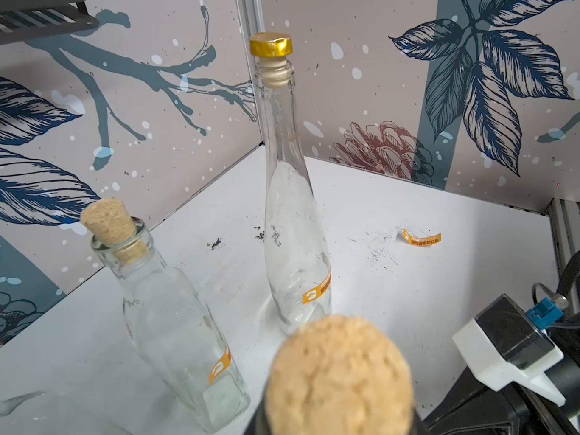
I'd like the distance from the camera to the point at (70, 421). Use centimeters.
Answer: Approx. 20.0 centimeters.
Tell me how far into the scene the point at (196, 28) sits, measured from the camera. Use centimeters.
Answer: Approx. 61.8 centimeters.
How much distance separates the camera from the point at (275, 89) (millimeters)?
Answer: Approx. 214 millimeters.
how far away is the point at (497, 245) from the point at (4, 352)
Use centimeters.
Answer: Approx. 76.7 centimeters.
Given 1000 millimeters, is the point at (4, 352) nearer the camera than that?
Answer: Yes.
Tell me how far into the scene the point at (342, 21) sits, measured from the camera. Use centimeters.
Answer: Approx. 57.2 centimeters.
